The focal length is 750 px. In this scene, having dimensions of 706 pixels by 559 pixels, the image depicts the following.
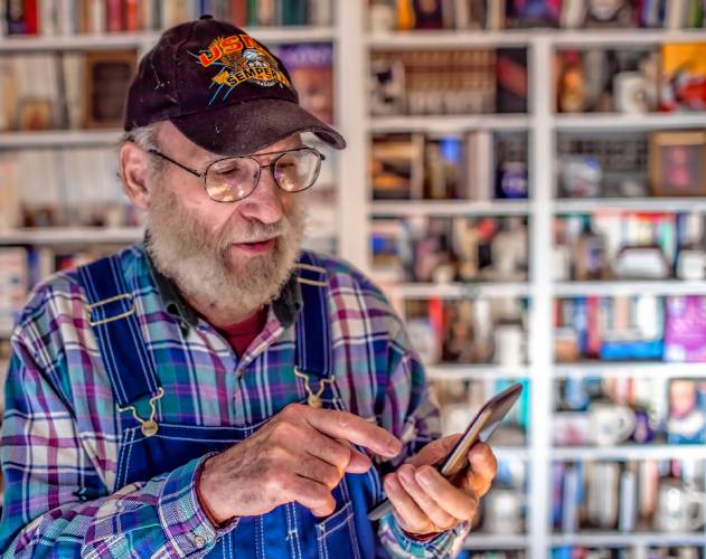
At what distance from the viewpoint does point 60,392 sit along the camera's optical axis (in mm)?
1045

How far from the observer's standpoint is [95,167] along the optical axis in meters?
3.04

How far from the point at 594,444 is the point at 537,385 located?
36 centimetres

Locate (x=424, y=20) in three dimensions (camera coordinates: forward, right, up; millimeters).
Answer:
(3012, 286, 1034)

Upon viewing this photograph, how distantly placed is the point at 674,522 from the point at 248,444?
2.71m

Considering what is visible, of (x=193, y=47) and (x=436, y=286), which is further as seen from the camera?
(x=436, y=286)

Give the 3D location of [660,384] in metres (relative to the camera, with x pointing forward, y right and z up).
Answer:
(3.11, 1.27, -0.43)

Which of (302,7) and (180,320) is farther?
(302,7)

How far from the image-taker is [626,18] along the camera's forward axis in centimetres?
301

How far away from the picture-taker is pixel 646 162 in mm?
3117

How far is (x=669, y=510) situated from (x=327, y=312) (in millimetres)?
2434

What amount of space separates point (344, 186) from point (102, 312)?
1.91 meters

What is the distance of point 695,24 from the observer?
2967mm

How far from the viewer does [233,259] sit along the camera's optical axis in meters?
1.12

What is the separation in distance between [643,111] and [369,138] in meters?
1.10

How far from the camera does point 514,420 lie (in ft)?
10.4

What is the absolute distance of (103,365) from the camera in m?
1.06

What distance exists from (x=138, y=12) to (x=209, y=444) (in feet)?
7.86

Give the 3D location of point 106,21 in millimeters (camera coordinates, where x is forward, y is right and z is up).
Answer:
(2988, -975, 1021)

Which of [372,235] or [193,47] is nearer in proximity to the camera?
[193,47]

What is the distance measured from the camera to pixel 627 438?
312 centimetres
